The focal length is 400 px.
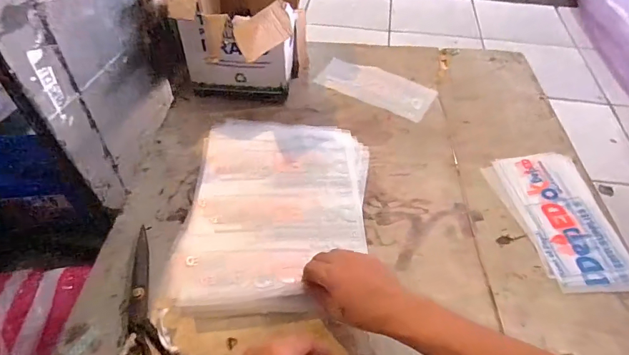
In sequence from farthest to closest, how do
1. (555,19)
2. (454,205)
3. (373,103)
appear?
1. (555,19)
2. (373,103)
3. (454,205)

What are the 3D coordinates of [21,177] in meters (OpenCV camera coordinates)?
(-0.685, 0.001, 0.929)

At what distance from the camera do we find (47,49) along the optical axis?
0.542 meters

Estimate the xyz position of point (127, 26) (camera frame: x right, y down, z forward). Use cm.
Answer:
(-32.8, -26.4, 69.6)

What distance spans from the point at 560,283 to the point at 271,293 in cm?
39.8

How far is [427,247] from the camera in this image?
595 mm

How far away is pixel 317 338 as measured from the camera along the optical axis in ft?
1.570

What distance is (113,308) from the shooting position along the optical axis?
511mm

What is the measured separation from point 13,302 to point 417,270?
0.737 metres

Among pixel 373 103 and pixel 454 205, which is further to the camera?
pixel 373 103

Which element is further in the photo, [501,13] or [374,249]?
[501,13]

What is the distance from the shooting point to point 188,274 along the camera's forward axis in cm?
53.9

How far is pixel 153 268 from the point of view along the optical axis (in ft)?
1.771

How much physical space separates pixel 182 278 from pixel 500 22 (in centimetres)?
188.8

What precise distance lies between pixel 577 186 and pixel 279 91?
546 mm

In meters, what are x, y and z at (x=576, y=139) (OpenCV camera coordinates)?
(0.972, -0.142, 1.473)

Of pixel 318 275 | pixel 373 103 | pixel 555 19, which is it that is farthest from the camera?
pixel 555 19

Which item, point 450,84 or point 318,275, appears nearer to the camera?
point 318,275

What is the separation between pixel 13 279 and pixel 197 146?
1.547 ft

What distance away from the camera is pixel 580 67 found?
1.610m

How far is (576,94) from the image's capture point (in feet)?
5.446

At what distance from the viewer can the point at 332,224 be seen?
59.7 centimetres

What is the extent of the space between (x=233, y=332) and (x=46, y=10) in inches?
19.34
